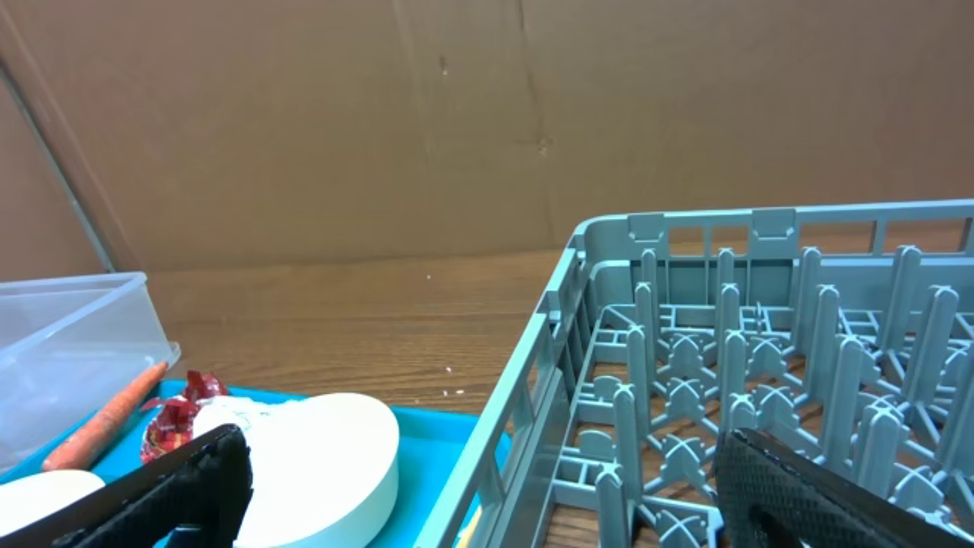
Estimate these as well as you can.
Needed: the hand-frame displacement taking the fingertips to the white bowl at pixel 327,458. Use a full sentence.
Your fingertips get to the white bowl at pixel 327,458 if you move the hand 95mm to the left, 157mm down and 153mm forward.
